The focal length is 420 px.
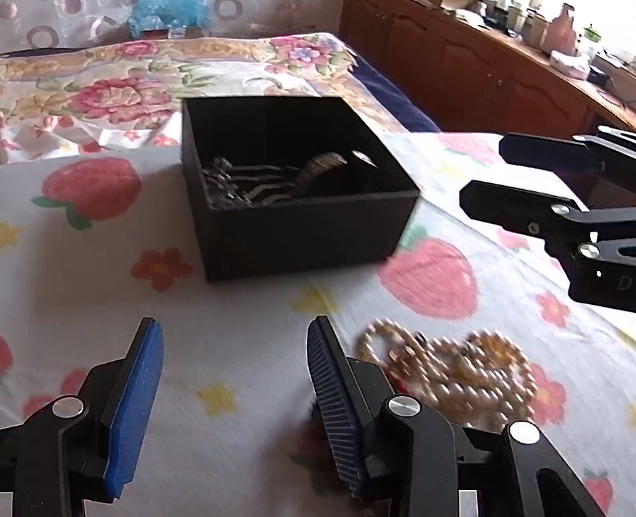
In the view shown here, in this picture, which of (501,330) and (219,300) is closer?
(219,300)

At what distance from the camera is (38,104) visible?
2.736ft

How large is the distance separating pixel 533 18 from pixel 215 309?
1871 millimetres

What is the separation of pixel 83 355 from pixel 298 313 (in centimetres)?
12.0

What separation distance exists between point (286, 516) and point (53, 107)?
1058 mm

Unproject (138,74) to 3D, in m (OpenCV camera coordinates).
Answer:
(-0.507, -0.536, 1.037)

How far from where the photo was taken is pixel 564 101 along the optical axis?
114.4cm

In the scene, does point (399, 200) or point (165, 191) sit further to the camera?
point (165, 191)

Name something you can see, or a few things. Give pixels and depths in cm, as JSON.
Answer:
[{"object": "floral quilt", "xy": [129, 96], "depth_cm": 93.2}, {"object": "black open box", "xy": [305, 237], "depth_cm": 23.3}, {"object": "cluttered wooden cabinet", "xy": [507, 68], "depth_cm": 130.8}]

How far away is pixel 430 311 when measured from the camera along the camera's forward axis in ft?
0.843

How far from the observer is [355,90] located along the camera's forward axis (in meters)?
1.179

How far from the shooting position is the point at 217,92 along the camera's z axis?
3.345 feet

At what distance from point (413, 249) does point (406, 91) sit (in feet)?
5.764

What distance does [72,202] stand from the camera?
0.833 ft

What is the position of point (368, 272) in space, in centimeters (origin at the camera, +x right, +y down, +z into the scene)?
(3.3, 0.9, 26.9)

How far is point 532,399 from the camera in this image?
8.64 inches

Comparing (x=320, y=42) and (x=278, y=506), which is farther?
(x=320, y=42)

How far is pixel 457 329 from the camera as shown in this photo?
9.88 inches
